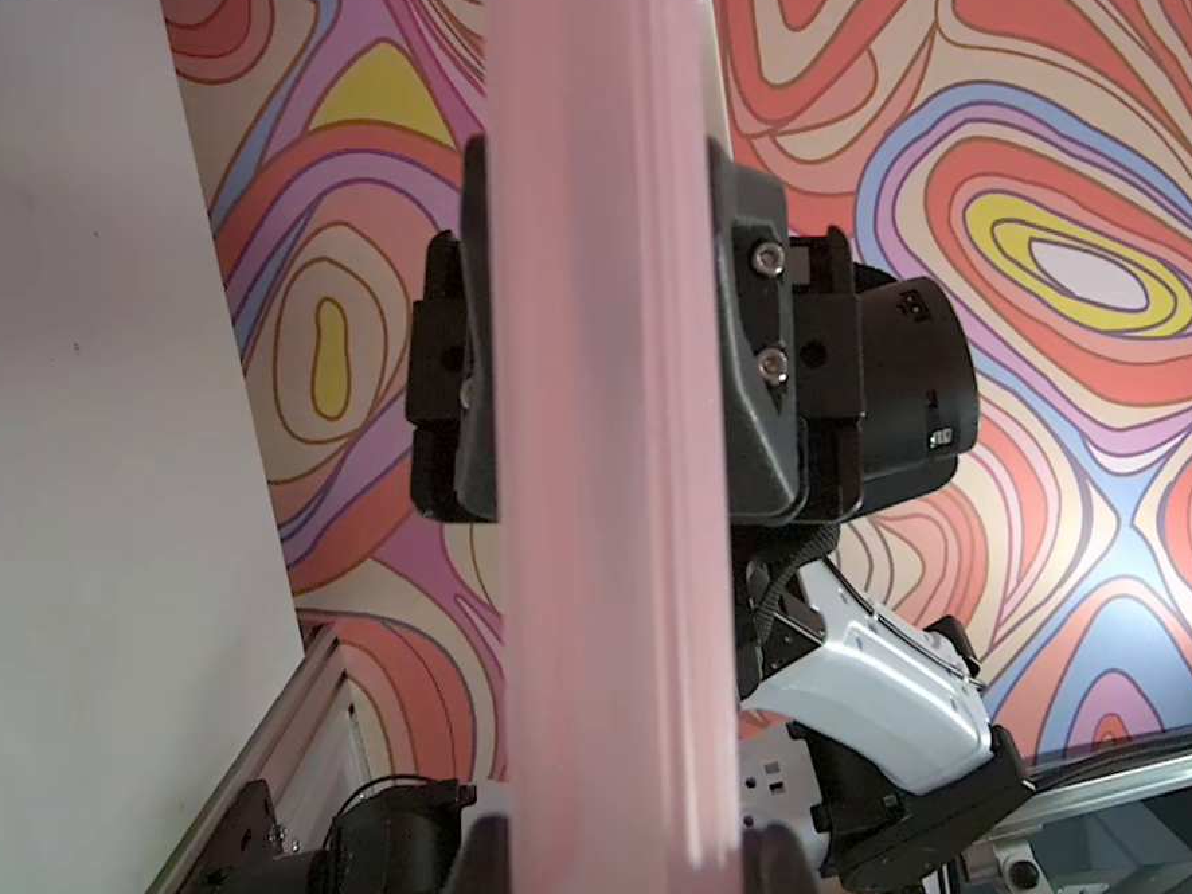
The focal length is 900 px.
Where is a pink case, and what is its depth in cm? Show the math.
Location: (597, 270)
Endpoints: (496, 381), (719, 373)
Apparent span = √((719 − 496)² + (381 − 373)²) = 223 px
Actual span ≈ 1.8 cm
Distance = focal length × actual span / apparent span = 900 × 1.8 / 223 = 7.3 cm
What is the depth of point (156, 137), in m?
0.591
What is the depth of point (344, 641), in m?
0.773
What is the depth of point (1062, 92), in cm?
78.7
